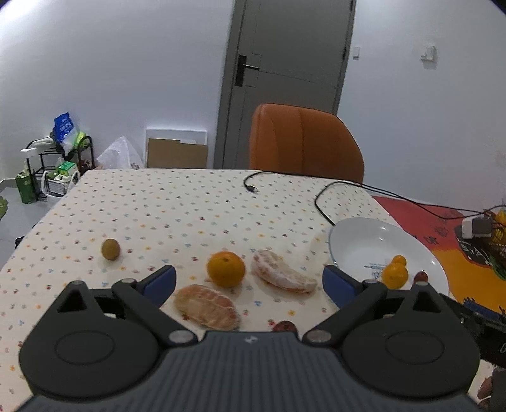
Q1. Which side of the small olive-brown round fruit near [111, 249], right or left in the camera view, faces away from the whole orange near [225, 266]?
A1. Left

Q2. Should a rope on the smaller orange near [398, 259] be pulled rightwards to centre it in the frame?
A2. No

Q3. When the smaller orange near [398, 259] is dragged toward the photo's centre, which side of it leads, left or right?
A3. Left

